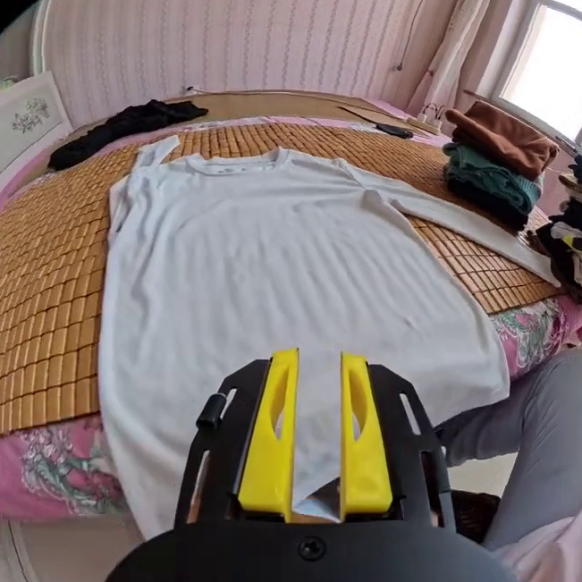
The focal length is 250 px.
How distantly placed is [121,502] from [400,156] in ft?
3.245

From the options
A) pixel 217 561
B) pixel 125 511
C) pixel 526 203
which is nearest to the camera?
pixel 217 561

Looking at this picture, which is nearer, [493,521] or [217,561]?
[217,561]

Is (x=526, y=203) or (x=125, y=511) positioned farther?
(x=526, y=203)

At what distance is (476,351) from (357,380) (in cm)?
26.7

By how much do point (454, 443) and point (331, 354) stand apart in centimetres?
48.9

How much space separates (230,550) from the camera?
0.034 m

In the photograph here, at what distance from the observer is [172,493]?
0.523 ft

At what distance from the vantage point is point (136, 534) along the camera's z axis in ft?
0.443

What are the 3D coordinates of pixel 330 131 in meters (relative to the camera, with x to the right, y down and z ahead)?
(0.115, -0.553, 0.788)

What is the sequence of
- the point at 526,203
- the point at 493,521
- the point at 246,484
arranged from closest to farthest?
the point at 246,484
the point at 493,521
the point at 526,203

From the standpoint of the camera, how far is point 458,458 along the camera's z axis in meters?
0.430

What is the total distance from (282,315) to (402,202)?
1.146 ft

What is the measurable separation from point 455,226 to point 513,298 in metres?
0.181

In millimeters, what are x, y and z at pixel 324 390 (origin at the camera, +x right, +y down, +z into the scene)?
(31, 92, 221)

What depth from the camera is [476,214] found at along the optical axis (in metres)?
0.528

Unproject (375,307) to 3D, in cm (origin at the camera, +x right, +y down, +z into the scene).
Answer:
(9.9, 1.8, 28.5)

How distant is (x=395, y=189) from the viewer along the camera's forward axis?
0.494 m

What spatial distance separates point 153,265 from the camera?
302mm

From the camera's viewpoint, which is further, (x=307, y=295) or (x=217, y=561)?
(x=307, y=295)

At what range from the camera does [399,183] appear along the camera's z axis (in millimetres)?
527

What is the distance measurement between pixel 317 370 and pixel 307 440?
0.067m

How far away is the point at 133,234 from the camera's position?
0.344 meters
